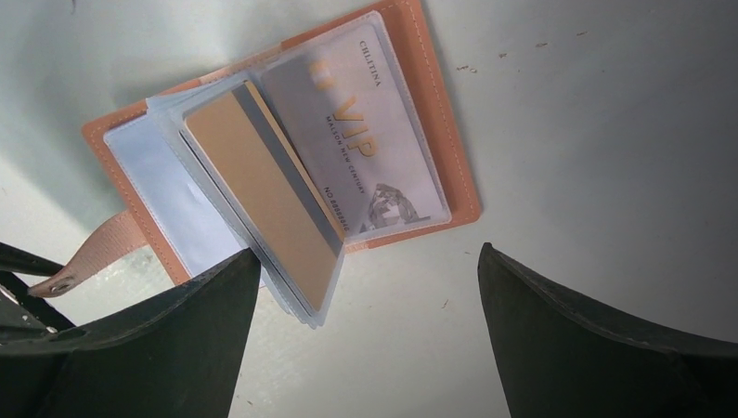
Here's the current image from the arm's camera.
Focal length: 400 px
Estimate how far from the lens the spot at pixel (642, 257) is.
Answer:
0.19 m
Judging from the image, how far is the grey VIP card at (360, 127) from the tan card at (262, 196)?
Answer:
0.05 m
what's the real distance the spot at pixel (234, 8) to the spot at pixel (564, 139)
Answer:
0.15 m
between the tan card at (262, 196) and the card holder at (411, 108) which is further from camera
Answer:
the card holder
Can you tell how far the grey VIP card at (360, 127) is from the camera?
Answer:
0.17 m
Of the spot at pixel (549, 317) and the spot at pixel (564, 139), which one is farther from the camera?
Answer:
the spot at pixel (564, 139)
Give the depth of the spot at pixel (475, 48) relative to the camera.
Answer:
0.16 m
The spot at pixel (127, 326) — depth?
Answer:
0.08 m
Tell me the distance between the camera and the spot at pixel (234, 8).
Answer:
0.17 m
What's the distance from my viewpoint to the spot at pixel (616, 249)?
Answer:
0.19 m
